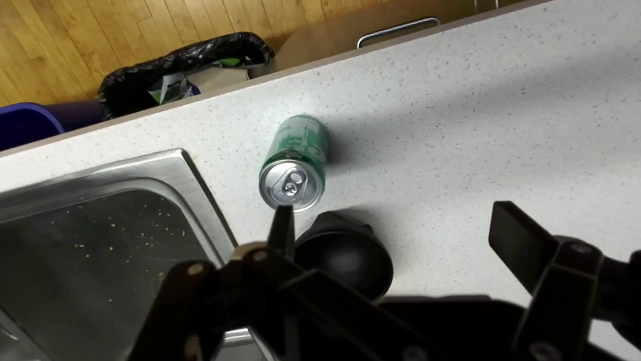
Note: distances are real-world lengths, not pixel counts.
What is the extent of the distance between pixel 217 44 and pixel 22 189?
0.425 metres

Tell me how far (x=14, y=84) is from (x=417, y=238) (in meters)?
1.538

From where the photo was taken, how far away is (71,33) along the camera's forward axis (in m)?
1.204

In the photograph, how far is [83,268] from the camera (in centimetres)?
54.8

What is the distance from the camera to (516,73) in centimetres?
35.0

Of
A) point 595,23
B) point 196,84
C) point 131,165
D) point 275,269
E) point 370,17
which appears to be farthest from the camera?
point 370,17

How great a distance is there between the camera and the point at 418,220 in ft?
1.442

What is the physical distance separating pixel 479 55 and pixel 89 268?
58.9 cm

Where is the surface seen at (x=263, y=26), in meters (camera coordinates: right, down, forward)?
(-0.187, -0.478, 1.137)

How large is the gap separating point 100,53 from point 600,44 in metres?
1.375

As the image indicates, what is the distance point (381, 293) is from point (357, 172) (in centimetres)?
14.5

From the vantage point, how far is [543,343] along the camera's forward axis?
0.233 ft

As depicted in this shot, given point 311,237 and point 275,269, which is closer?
point 275,269

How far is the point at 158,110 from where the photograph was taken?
0.391 metres

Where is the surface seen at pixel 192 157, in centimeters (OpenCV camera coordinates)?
(-14.7, -2.6, 41.1)

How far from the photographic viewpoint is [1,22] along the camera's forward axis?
119.8cm

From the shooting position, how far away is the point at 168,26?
3.835ft

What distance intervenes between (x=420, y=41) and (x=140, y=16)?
1.129 m

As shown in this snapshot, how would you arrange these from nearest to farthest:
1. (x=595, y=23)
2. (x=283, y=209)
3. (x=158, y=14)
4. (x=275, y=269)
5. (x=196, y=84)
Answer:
(x=275, y=269), (x=283, y=209), (x=595, y=23), (x=196, y=84), (x=158, y=14)

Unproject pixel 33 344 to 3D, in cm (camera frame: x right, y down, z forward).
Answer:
(-49.5, 27.9, 62.8)

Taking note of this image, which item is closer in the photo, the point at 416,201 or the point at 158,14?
the point at 416,201

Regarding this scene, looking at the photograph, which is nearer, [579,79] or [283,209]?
[283,209]

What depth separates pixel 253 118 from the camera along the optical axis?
15.11 inches
